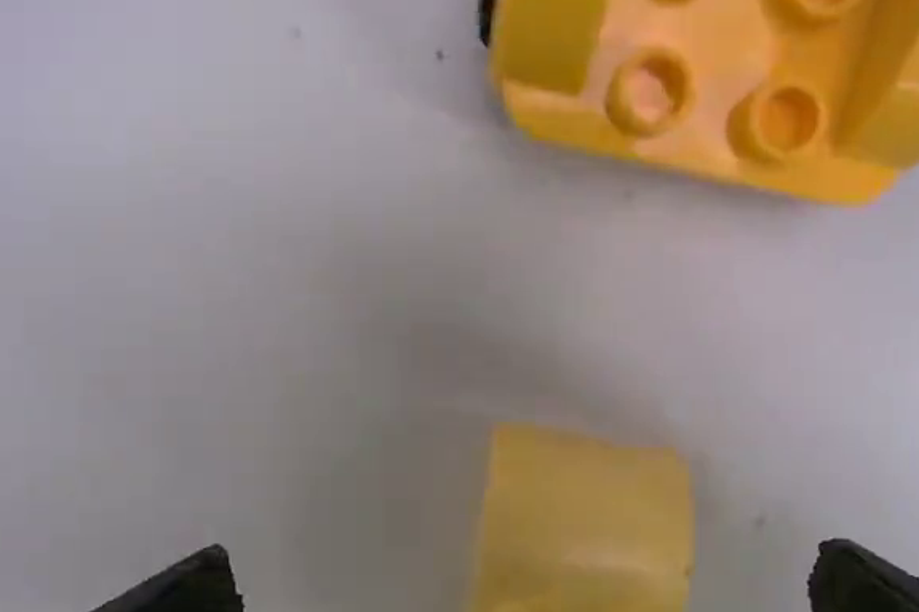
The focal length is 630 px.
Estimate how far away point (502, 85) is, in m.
0.08
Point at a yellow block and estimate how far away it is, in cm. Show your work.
Location: (584, 553)
Opposite edges: (474, 574), (684, 608)
Apparent size = √((684 - 474)² + (608 - 574)²) = 213 px
True size ≈ 2.9 cm
Depth = focal length × true size / apparent size = 630 × 2.9 / 213 = 8.6 cm
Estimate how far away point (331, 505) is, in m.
0.11
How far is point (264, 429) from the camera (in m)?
0.11
